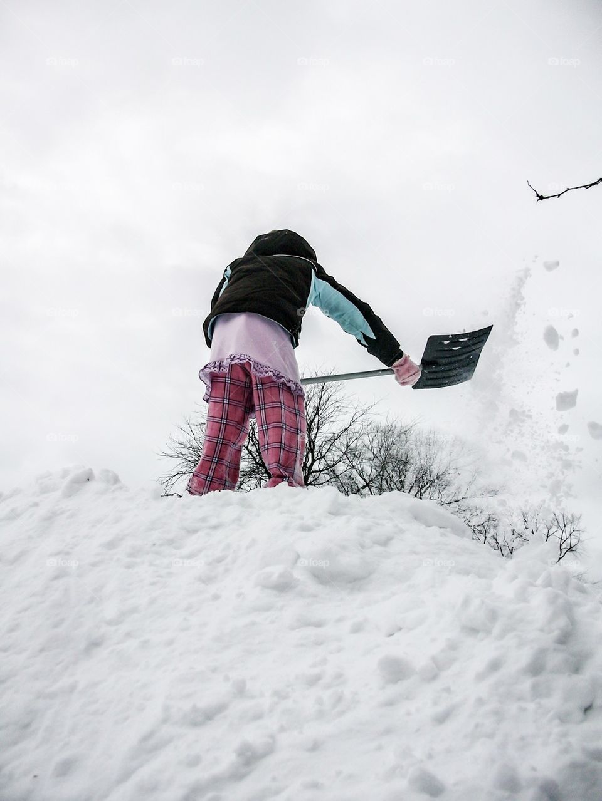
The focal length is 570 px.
Input: What is the maximum extent of the dark hooded jacket located at [293, 292]?
Output: Roughly 75 centimeters
Input: How long would a straight line from the shovel shaft located at [345, 376] to the dark hooded jacket located at [293, 292] be?
Output: Roughly 68 centimeters
